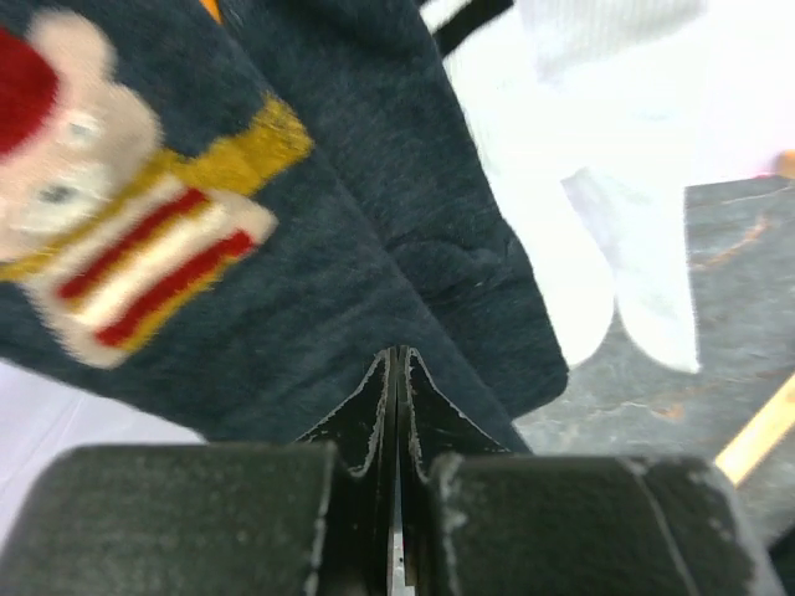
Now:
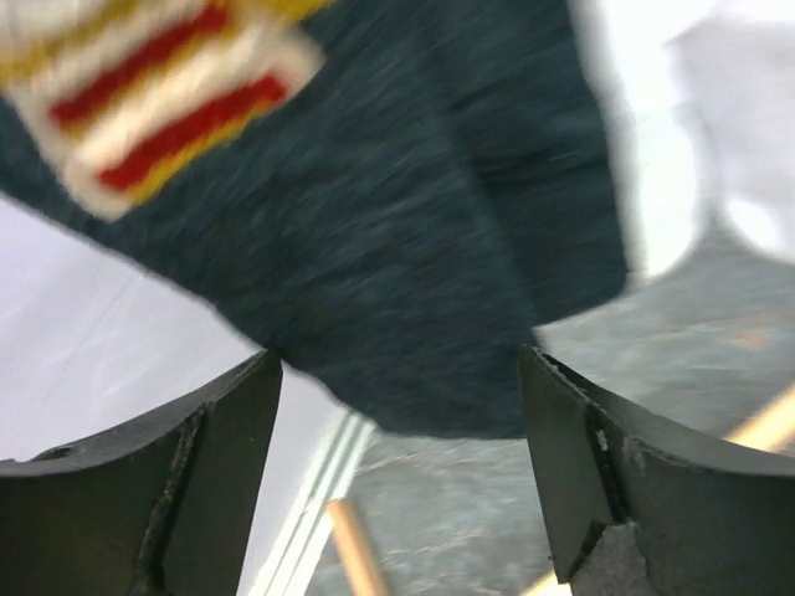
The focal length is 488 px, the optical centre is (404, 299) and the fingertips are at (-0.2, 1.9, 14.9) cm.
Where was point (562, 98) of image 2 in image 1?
[473, 237]
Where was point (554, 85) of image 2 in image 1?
[465, 227]
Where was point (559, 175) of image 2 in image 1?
[481, 296]
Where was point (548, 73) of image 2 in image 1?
[459, 219]
